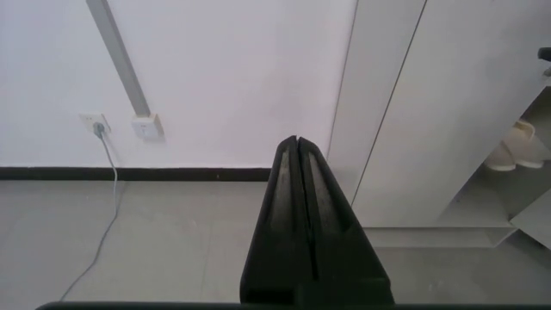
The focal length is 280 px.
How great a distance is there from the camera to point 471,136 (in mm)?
485

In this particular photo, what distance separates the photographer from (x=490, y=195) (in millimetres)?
782

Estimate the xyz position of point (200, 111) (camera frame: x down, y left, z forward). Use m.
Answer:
(-0.130, 0.195, 0.752)

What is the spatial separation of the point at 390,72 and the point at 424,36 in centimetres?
6.9

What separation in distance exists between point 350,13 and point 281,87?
0.742 ft

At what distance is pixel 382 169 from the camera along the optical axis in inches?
21.27

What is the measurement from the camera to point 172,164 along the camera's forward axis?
89.5cm

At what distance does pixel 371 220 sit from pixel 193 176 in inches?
22.37

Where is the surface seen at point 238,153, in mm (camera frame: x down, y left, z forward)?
(-19, 105, 866)

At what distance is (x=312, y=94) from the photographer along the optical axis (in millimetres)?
717

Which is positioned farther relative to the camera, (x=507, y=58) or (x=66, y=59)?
(x=66, y=59)

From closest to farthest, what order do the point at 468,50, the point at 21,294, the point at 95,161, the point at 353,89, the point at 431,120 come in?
the point at 468,50, the point at 431,120, the point at 353,89, the point at 21,294, the point at 95,161

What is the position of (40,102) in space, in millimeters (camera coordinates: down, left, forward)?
(-150, 607, 725)

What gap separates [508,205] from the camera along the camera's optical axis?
0.73 m

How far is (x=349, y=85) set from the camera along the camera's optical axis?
0.61 metres

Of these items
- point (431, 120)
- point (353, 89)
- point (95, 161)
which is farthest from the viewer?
point (95, 161)

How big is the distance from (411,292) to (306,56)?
2.220 ft

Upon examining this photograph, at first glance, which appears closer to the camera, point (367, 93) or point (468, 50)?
point (468, 50)

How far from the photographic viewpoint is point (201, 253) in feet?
2.62

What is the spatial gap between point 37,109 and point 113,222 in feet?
1.22

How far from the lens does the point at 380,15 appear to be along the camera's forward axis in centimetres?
43.7

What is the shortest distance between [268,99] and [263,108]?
1.17 inches

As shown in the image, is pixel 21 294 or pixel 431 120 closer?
pixel 431 120
